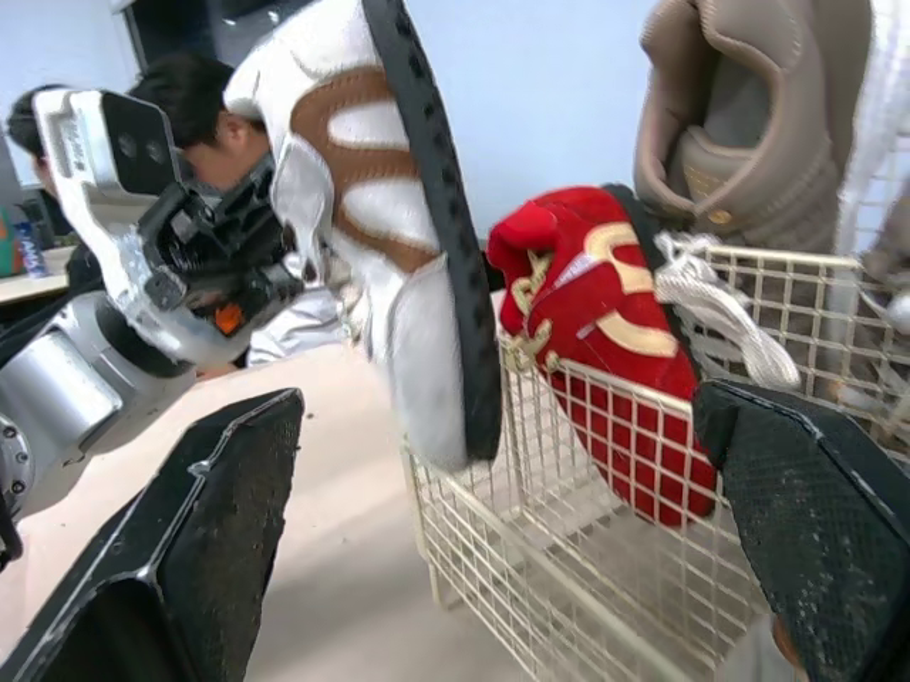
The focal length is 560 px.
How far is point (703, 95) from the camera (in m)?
0.253
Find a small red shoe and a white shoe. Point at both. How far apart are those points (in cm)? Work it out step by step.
Small red shoe: pixel (576, 255), depth ≈ 23.6 cm
White shoe: pixel (339, 85), depth ≈ 16.9 cm
Gap in the image plane ≈ 9.6 cm
Depth gap = 23.6 - 16.9 = 6.7 cm
Straight-line distance = sqrt(gap in the image plane^2 + depth gap^2) = sqrt(9.6^2 + 6.7^2) = 11.7 cm
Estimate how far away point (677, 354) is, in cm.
23.5
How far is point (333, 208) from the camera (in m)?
0.178
